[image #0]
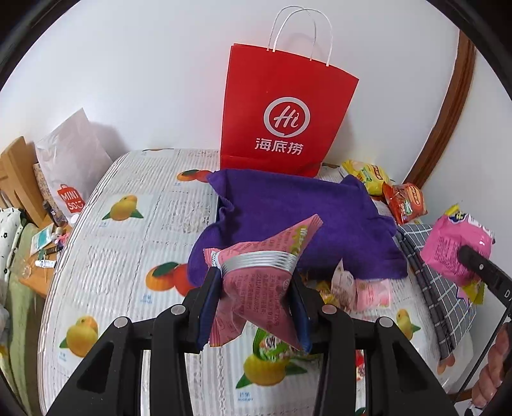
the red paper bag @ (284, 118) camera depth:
31.3 cm
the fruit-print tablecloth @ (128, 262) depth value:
24.5 cm
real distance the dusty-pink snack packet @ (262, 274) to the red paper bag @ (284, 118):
31.1 cm
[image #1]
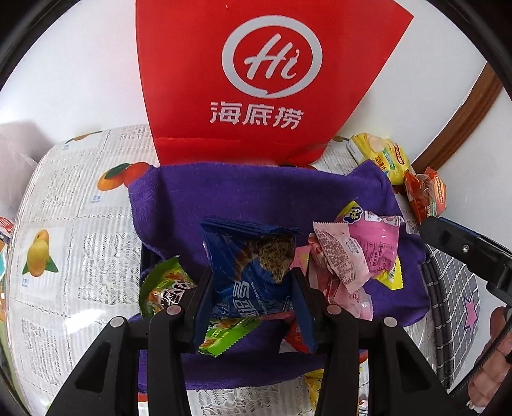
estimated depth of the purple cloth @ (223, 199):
21.0 cm
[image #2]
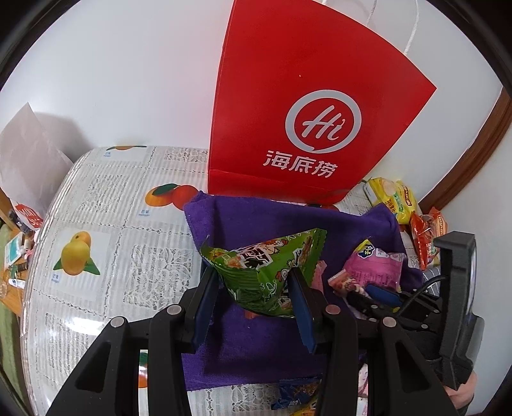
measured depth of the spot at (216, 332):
17.8 cm
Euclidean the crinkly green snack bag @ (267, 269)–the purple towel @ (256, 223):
15.4 cm
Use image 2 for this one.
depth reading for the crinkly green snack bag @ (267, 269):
10.0 cm
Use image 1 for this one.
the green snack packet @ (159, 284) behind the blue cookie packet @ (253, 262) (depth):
2.6 cm
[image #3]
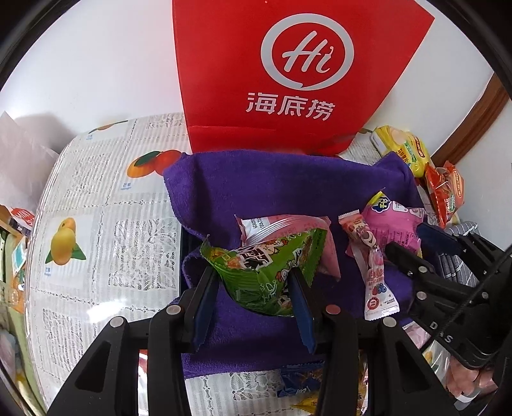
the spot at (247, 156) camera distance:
20.6 cm
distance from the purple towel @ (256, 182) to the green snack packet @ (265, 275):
13.8 cm
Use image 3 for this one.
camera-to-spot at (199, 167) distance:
19.6 cm
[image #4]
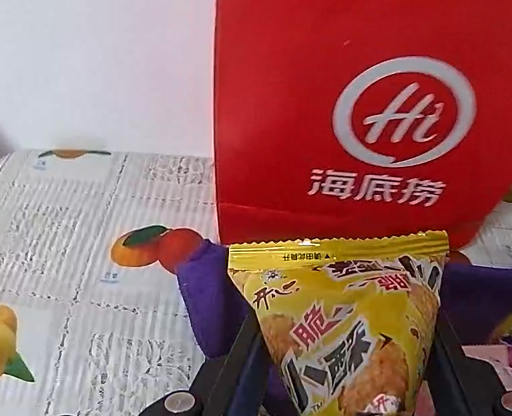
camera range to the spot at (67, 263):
32.0 cm
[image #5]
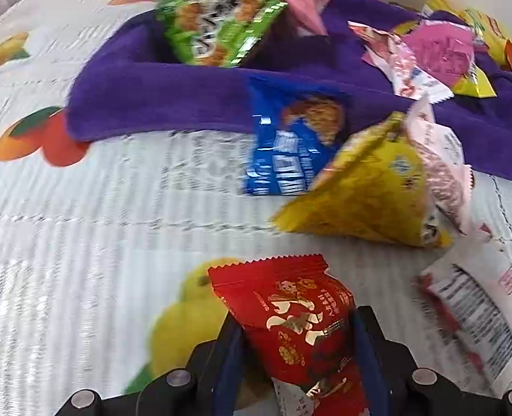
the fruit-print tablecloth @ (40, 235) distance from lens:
13.4 cm
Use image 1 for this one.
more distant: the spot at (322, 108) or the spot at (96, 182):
the spot at (96, 182)
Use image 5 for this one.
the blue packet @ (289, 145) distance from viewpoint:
15.2 cm
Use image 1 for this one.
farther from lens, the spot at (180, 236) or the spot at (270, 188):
the spot at (270, 188)
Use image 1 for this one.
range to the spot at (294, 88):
14.7 cm
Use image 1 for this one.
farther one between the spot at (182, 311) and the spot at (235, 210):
the spot at (235, 210)
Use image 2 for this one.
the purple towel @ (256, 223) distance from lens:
25.2 cm
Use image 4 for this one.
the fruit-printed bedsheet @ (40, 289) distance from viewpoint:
29.9 cm
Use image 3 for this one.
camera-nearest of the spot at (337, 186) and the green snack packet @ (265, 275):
the green snack packet @ (265, 275)
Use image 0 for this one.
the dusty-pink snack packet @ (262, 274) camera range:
9.2 cm
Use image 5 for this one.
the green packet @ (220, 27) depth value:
18.0 cm
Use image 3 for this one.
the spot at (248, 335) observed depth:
15.6 cm
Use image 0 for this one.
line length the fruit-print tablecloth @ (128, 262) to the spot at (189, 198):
16.4 cm
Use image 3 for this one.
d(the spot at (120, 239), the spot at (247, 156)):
16.8 cm
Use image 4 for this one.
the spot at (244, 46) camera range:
20.1 cm
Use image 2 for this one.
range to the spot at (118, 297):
17.4 cm
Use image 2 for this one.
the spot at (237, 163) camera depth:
23.2 cm
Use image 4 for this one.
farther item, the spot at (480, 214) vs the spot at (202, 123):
the spot at (202, 123)
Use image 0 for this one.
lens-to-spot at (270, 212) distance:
35.3 cm
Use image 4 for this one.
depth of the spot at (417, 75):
20.0 cm
